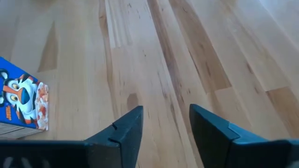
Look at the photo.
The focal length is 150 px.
- lateral correction for the blue box at (21, 105): left
- gripper advance to level with the blue box at (21, 105): 6 cm
